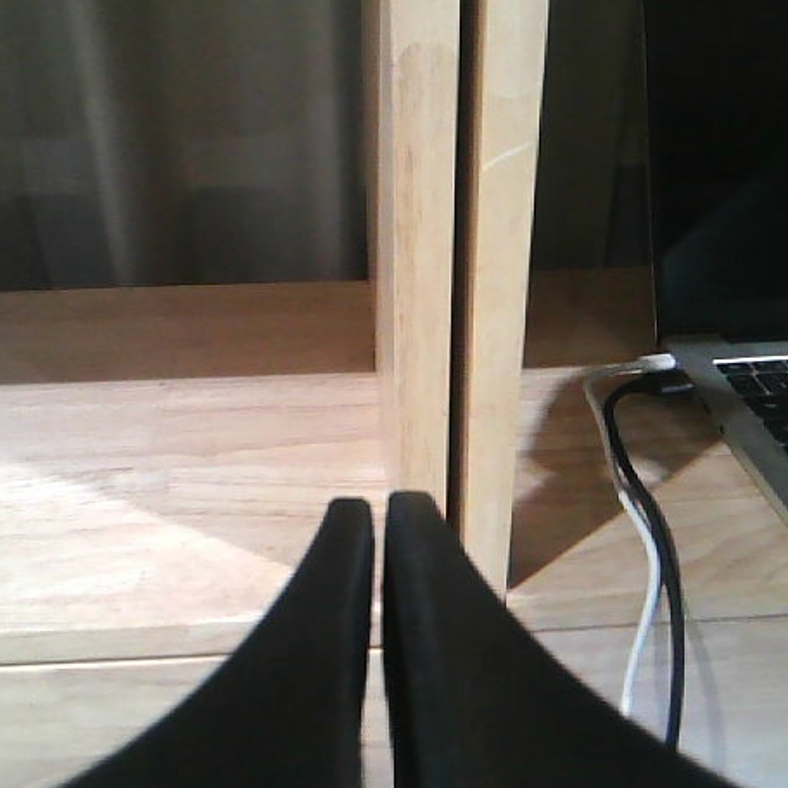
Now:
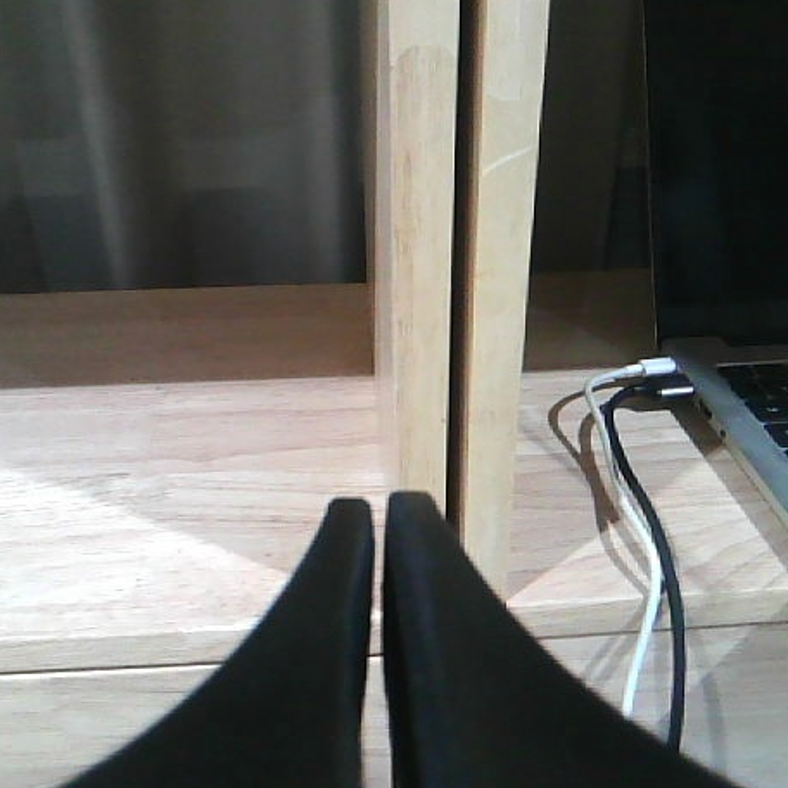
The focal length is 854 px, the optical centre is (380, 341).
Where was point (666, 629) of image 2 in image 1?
[664, 623]
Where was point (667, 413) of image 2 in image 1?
[667, 409]
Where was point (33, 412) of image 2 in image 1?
[38, 407]
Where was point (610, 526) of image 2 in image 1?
[610, 520]
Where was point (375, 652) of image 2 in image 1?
[376, 644]
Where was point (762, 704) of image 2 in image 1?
[760, 696]
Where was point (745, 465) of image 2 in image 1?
[744, 460]
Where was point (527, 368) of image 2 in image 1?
[528, 364]
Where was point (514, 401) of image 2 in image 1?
[514, 397]
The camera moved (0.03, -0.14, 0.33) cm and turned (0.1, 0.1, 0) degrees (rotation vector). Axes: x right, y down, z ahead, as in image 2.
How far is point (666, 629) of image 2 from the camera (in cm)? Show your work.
Same point in image 1: (664, 623)
Lens distortion: small
Without the rotation = (664, 623) rotated by (-0.1, -0.1, 0) degrees = (663, 624)
Shift in y = 624 - 629 = -5 px, too small to triangulate
Estimated depth ≈ 32.3 cm
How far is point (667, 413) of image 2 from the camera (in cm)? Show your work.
Same point in image 1: (667, 409)
Lens distortion: small
Without the rotation = (667, 409) rotated by (-0.1, -0.1, 0) degrees = (665, 410)
Shift in y = 410 - 413 = -3 px, too small to triangulate
Estimated depth ≈ 43.4 cm
